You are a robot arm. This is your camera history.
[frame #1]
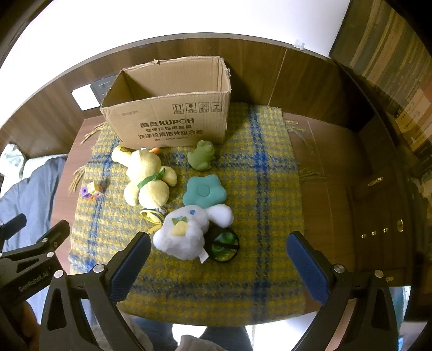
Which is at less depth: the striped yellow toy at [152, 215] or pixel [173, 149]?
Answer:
The striped yellow toy at [152, 215]
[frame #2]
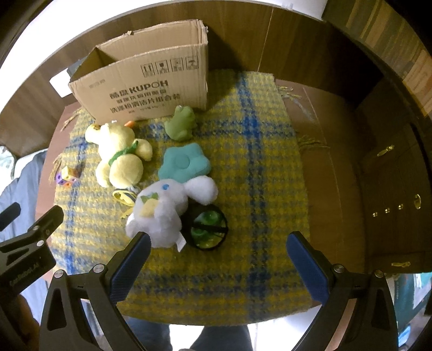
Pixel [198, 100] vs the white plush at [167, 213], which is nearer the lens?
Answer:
The white plush at [167, 213]
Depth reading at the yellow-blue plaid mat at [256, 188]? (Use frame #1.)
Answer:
About 25.9 cm
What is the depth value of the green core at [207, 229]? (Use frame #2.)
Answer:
About 18.7 cm
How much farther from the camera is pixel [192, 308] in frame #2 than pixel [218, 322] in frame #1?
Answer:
2.7 cm
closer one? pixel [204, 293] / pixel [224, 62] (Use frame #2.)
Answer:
Pixel [204, 293]
